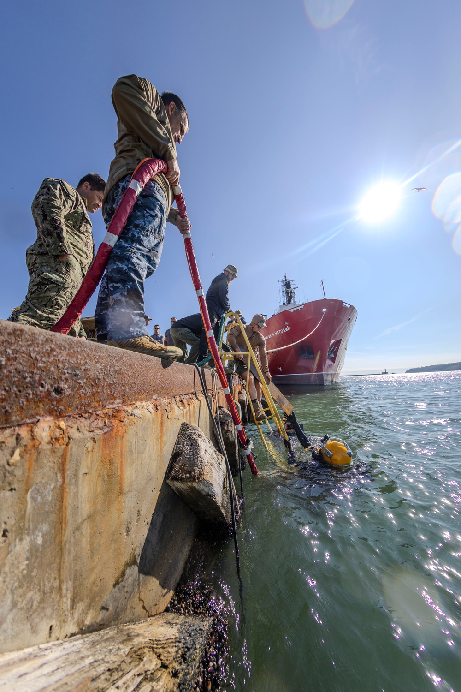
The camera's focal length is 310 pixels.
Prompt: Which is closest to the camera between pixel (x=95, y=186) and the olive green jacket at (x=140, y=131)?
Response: The olive green jacket at (x=140, y=131) is closer.

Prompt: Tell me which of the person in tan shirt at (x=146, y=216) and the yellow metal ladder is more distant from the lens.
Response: The yellow metal ladder is deeper.

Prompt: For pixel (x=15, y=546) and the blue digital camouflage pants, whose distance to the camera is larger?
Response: The blue digital camouflage pants is farther.

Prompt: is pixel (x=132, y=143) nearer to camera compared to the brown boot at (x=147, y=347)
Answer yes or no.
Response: no

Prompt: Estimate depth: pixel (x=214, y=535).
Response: It's 1.64 m away.

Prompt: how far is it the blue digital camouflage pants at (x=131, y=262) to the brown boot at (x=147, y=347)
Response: Roughly 0.39 m in a straight line.

